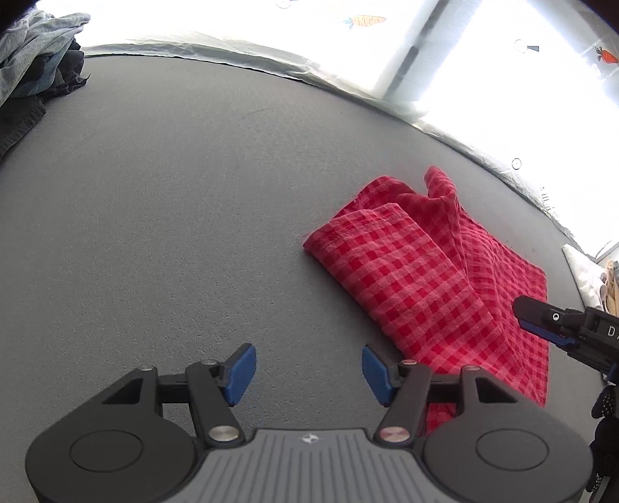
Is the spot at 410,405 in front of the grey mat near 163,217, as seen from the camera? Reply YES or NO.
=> YES
